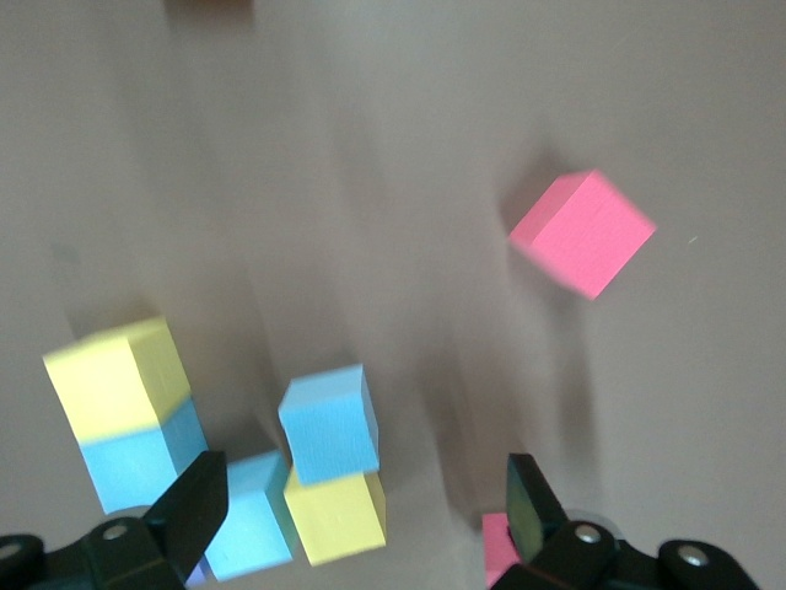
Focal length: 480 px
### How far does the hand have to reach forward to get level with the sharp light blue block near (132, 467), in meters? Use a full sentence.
To be level with the sharp light blue block near (132, 467), the gripper must still advance 0.166 m.

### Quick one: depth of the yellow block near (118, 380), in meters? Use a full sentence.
From where the picture was taken, the yellow block near (118, 380) is about 0.321 m away.

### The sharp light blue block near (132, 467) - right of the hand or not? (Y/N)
N

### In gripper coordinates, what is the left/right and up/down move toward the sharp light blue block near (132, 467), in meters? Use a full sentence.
To center the sharp light blue block near (132, 467) on the tool axis, the gripper moves 0.179 m left and 0.072 m down.

